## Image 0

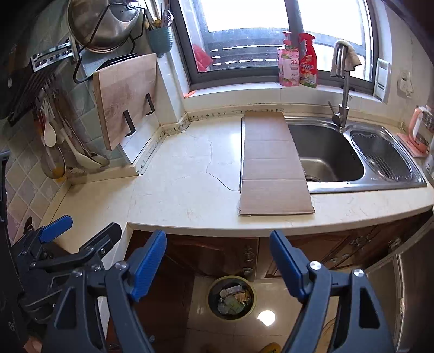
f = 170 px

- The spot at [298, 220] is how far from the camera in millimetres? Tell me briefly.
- Estimated at 316 millimetres.
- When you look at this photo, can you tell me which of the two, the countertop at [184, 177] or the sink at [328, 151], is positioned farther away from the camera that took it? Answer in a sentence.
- The sink is the more distant one.
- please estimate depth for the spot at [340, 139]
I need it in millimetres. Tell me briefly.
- Somewhere near 526 millimetres.
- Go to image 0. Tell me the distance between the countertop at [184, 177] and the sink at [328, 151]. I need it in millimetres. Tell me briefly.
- Around 617 millimetres, point to point.
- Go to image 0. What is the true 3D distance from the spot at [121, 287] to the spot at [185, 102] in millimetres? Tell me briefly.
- About 773 millimetres apart.
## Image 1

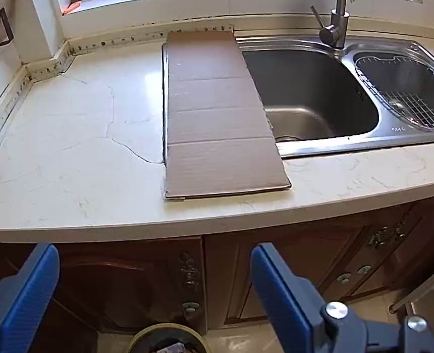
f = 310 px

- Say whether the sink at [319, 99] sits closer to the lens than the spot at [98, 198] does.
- No.
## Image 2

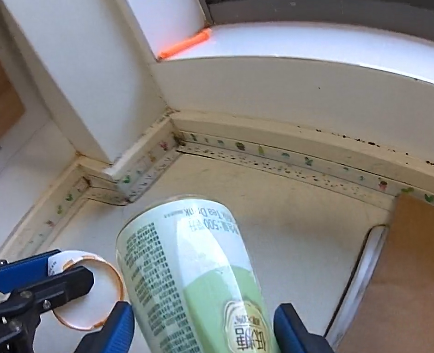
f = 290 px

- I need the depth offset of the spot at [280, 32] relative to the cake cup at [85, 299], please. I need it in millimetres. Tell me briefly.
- Estimated 119 millimetres.
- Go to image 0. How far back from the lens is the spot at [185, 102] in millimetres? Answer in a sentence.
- I'd say 690 millimetres.
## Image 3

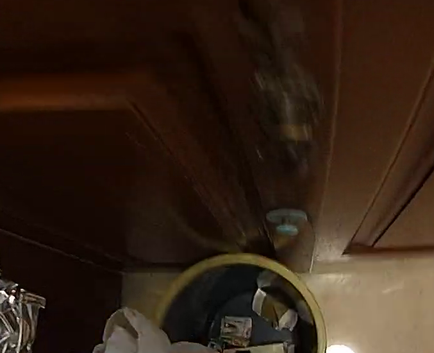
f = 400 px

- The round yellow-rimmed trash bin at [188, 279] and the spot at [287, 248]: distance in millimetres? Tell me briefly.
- About 146 millimetres, straight-line.
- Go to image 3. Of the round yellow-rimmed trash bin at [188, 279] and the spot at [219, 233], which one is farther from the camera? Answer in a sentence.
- The round yellow-rimmed trash bin at [188, 279] lies farther out.
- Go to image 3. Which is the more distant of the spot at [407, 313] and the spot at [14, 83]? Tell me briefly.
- The spot at [407, 313], by depth.
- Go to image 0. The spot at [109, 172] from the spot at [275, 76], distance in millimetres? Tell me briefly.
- Around 838 millimetres, point to point.
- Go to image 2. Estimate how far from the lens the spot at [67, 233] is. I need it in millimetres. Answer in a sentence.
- That's 315 millimetres.
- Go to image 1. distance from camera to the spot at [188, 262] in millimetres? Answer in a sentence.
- The depth is 467 millimetres.
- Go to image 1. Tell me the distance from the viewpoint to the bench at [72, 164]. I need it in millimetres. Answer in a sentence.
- I'd say 446 millimetres.
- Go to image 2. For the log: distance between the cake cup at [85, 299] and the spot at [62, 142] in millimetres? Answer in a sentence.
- I get 255 millimetres.
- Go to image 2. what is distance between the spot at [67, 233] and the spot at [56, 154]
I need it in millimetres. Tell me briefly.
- About 107 millimetres.
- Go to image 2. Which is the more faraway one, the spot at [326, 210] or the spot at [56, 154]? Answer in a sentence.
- The more distant is the spot at [56, 154].
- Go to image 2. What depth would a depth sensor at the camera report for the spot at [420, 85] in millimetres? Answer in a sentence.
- I'd estimate 162 millimetres.
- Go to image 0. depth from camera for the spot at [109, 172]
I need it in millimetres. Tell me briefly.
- Around 531 millimetres.
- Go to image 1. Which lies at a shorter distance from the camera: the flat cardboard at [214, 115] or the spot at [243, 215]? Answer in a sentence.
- The spot at [243, 215] is nearer.
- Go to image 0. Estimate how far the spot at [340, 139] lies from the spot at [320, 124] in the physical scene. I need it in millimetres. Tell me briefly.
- Approximately 109 millimetres.
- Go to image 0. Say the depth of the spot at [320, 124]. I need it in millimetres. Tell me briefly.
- Roughly 574 millimetres from the viewpoint.
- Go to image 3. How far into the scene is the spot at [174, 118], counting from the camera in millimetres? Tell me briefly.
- 202 millimetres, roughly.
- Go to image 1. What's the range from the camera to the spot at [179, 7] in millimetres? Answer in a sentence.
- The spot at [179, 7] sits about 694 millimetres away.
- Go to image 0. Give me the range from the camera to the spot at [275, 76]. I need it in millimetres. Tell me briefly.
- Roughly 636 millimetres.
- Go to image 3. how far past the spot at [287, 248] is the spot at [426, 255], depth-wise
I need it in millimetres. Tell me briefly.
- 193 millimetres more distance.
